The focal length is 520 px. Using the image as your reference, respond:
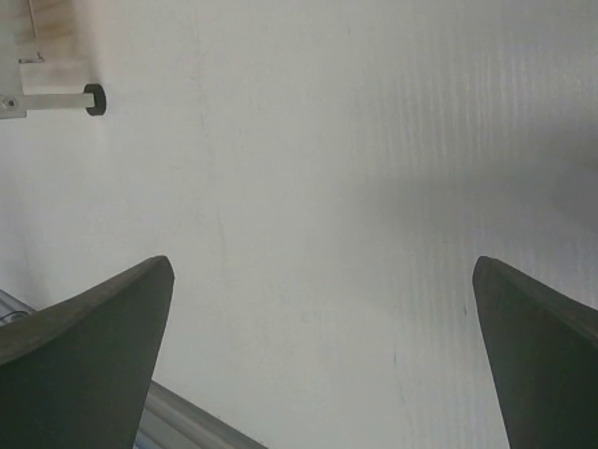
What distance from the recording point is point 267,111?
0.26 metres

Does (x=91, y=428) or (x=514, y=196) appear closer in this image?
(x=91, y=428)

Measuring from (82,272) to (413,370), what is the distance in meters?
0.36

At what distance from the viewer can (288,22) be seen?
0.24 m

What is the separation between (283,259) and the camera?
0.903 feet

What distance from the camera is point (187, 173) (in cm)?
32.5

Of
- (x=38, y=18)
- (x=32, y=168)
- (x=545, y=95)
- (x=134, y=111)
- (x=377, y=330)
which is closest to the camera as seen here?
(x=545, y=95)

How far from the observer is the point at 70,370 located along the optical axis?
9.4cm

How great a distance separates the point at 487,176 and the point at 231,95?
0.489 ft

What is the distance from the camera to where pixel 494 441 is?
0.672 feet

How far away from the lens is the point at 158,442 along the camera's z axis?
0.44 metres

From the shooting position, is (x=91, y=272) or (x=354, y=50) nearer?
(x=354, y=50)

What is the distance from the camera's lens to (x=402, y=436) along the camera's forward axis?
24.1 centimetres

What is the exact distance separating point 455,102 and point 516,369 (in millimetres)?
103

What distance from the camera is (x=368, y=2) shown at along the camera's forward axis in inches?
7.99

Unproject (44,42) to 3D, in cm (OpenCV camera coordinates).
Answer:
(-21.2, -15.2, 43.9)

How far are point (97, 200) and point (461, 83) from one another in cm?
33.7

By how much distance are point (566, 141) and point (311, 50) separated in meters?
0.12

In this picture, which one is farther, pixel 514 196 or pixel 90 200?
pixel 90 200

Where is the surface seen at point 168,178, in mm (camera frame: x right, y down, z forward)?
(-84, -30, 342)

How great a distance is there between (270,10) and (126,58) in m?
0.15

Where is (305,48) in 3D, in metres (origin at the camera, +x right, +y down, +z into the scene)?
(0.003, -0.079, 0.232)

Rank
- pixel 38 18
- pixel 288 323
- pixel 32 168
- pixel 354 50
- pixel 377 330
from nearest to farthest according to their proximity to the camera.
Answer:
pixel 354 50 → pixel 377 330 → pixel 288 323 → pixel 38 18 → pixel 32 168
